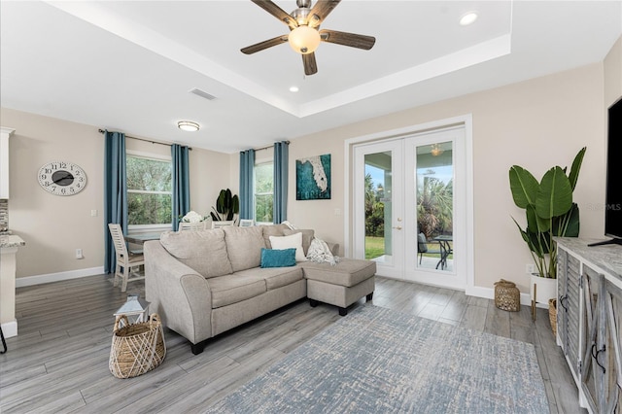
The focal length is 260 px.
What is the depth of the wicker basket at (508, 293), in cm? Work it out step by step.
Edges: (507, 280), (507, 311)
Actual span ≈ 34.7 cm
Span in the image = 311 - 280 = 31 px
Depth = focal length × actual span / span in the image = 260 × 34.7 / 31 = 291.0 cm
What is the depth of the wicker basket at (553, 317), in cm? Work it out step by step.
Edges: (552, 298), (552, 333)
Actual span ≈ 32.0 cm
Span in the image = 333 - 298 = 35 px
Depth = focal length × actual span / span in the image = 260 × 32.0 / 35 = 237.7 cm
